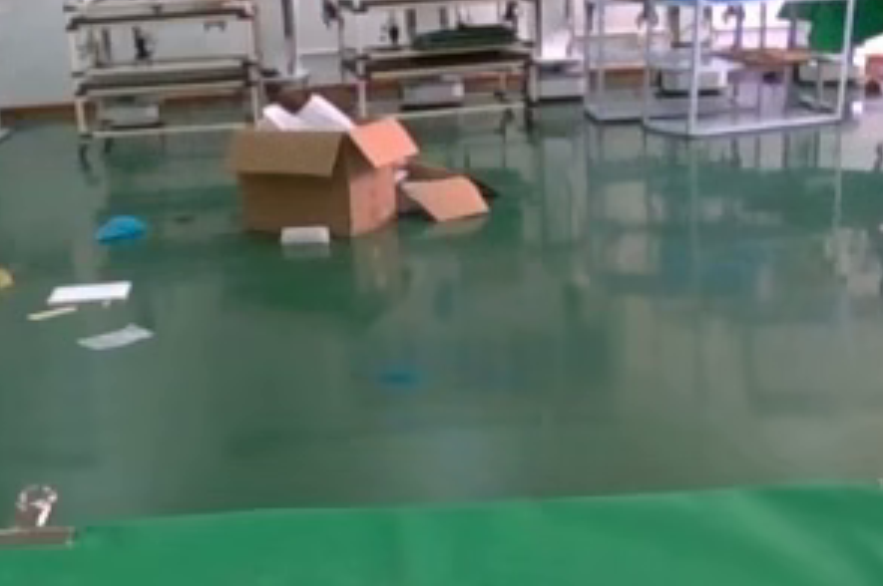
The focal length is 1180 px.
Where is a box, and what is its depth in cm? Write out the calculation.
Location: (300, 177)
Opposite edges: (242, 186), (394, 176)
Apparent size = √((394 - 242)² + (186 - 176)²) = 152 px
Physical size ≈ 59.0 cm
Depth = focal length · physical size / apparent size = 1180 · 59.0 / 152 = 458.0 cm
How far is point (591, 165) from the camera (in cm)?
566.5
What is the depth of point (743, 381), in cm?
322.7
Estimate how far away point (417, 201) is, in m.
4.807
